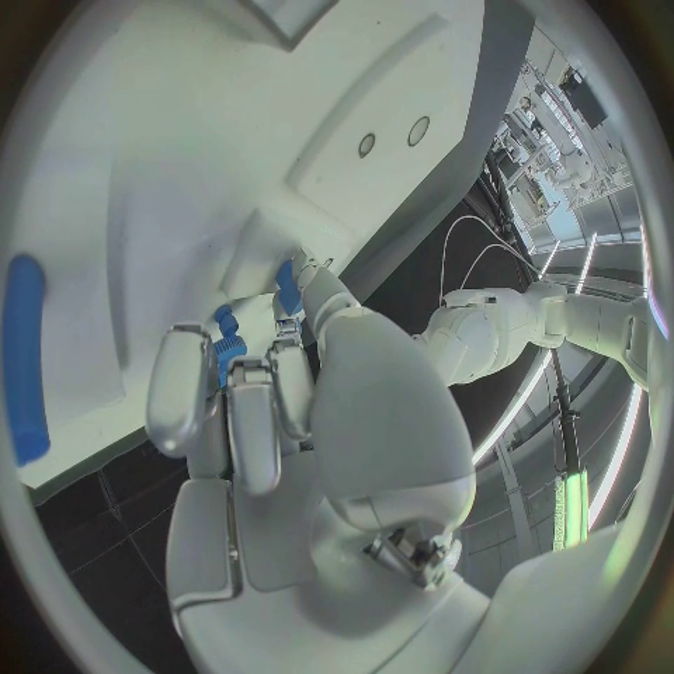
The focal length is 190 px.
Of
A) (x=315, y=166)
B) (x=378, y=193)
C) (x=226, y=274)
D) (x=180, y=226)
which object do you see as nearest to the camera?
(x=180, y=226)

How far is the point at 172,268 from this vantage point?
0.068m

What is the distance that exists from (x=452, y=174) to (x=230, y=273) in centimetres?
33.3

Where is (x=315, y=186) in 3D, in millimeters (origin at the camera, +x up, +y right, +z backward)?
(66, -9, -91)

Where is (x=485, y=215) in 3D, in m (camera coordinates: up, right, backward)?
(0.320, 0.508, -0.453)

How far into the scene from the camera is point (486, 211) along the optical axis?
463mm

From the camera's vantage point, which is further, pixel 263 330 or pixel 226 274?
pixel 263 330

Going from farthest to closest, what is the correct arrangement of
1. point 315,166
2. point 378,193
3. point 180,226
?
point 378,193 → point 315,166 → point 180,226

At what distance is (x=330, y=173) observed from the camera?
90mm

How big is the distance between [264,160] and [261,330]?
16.3 centimetres

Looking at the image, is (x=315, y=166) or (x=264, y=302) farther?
(x=264, y=302)

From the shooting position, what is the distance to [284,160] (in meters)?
0.073

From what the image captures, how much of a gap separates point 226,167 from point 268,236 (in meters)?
0.044

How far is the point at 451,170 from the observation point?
0.207 metres

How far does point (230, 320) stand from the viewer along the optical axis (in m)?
0.125

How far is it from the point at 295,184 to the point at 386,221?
0.540ft

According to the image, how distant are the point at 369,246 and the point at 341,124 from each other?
0.188 metres

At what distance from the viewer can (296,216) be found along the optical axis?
0.107m

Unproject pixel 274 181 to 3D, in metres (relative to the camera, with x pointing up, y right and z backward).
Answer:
(0.061, -0.028, -0.078)

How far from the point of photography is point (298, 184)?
84 mm

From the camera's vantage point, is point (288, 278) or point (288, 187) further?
point (288, 278)

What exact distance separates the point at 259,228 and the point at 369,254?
8.56 inches

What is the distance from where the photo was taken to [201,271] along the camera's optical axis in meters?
0.086
